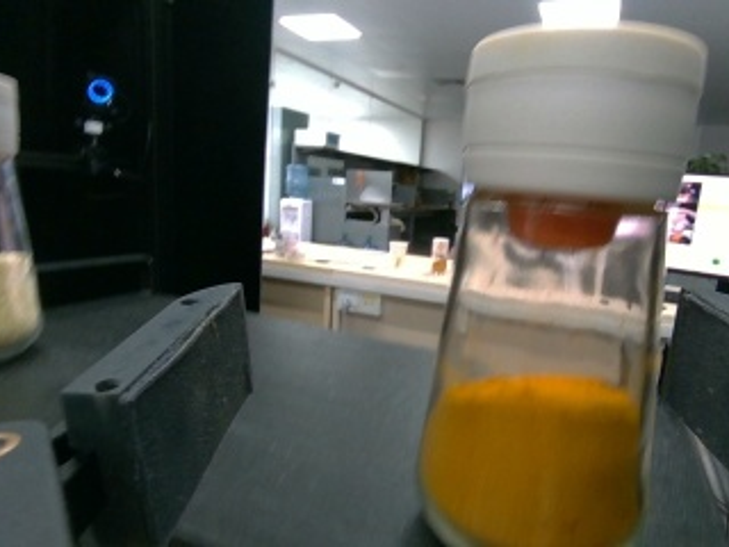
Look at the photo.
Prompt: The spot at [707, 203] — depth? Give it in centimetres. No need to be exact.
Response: about 147 centimetres

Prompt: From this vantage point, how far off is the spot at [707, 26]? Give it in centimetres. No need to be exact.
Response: about 341 centimetres

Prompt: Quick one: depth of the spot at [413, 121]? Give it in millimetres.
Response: about 6351 millimetres

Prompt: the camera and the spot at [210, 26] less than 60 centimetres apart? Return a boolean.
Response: false

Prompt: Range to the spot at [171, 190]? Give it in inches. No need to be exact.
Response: about 52 inches

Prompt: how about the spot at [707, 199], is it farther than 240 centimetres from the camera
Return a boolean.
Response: false

